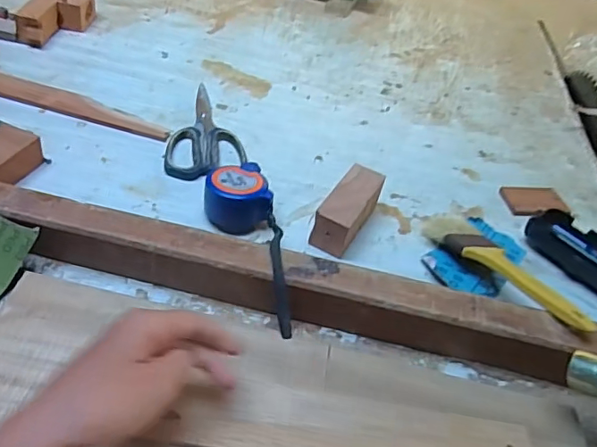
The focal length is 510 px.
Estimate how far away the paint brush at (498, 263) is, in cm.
44.2
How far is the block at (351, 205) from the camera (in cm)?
49.5
